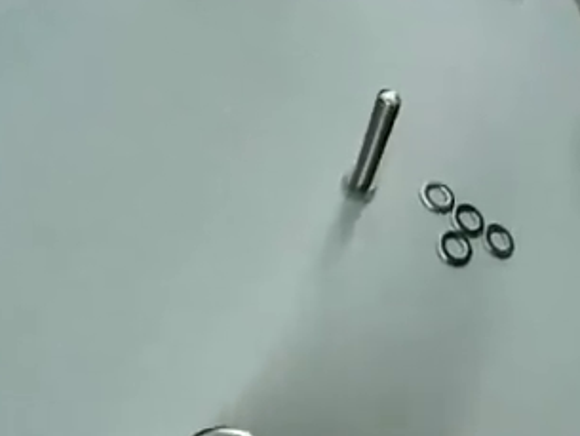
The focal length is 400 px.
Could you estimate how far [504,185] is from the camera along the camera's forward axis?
0.215 meters

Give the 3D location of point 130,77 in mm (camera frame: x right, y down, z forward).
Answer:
(-98, -96, 238)

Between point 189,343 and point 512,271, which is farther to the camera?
point 512,271

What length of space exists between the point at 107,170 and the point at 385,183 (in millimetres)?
144

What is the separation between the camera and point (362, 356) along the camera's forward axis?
158mm

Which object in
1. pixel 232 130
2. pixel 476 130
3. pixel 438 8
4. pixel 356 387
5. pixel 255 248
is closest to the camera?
pixel 356 387

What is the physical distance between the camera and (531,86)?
27.7 cm

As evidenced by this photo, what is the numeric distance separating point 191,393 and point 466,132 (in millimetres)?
215

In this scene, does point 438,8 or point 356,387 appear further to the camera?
point 438,8

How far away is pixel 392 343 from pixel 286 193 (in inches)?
3.36

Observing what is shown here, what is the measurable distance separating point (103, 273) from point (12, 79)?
19.9 centimetres

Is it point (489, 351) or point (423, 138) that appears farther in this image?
point (423, 138)

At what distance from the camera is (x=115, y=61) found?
0.809 feet

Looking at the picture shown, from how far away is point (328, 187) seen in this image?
19.9cm

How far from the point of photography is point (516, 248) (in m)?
0.194

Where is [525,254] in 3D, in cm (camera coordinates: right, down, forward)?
(13.0, 1.2, 19.3)

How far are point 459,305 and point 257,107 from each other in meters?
0.148

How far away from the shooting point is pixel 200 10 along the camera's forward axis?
0.928ft

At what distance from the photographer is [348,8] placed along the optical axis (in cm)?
29.7

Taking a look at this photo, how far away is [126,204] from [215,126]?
65mm

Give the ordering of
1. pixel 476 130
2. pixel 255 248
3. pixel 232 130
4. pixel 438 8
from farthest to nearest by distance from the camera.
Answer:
pixel 438 8, pixel 476 130, pixel 232 130, pixel 255 248

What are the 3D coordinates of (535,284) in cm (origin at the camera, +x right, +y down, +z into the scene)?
(13.2, 2.6, 18.5)

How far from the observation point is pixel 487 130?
23.8cm
